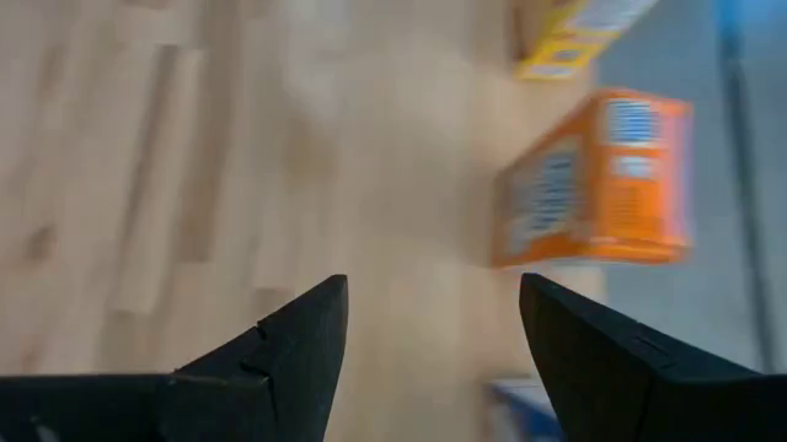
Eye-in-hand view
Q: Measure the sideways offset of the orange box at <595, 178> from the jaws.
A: 73 millimeters right.
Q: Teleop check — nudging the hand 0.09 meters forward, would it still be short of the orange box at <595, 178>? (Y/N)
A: N.
